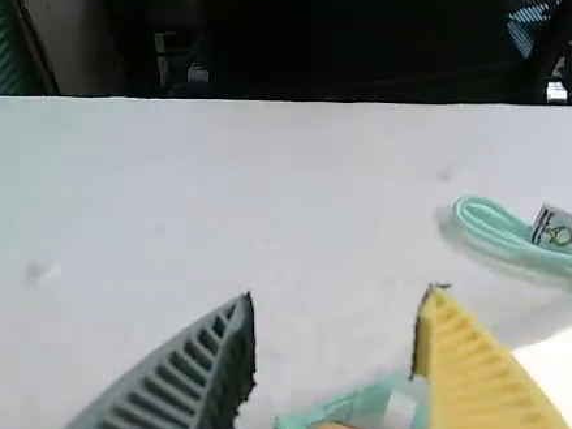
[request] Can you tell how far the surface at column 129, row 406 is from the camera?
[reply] about 0.093 metres
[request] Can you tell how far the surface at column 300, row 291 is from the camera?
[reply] about 0.345 metres
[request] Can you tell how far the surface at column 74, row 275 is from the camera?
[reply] about 0.350 metres
